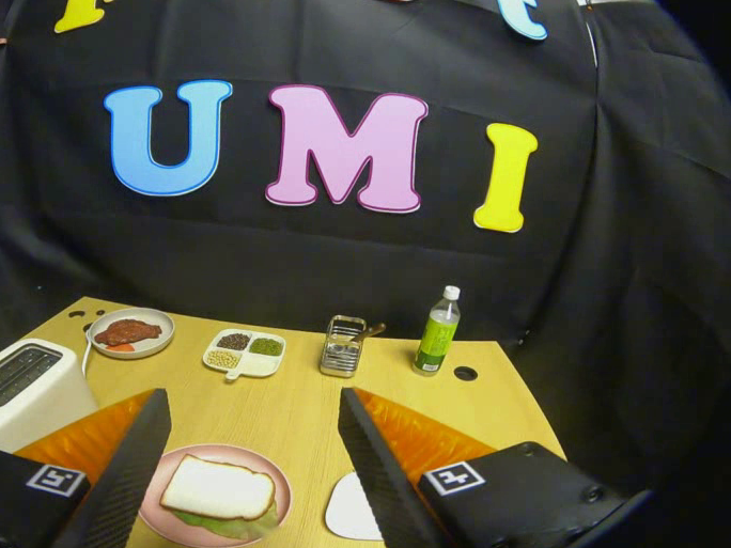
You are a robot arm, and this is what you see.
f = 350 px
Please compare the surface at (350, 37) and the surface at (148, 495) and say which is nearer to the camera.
The surface at (148, 495).
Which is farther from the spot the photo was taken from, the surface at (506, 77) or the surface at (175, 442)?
The surface at (506, 77).
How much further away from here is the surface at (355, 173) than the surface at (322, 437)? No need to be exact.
24 cm.
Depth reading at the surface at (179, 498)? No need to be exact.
31 cm.
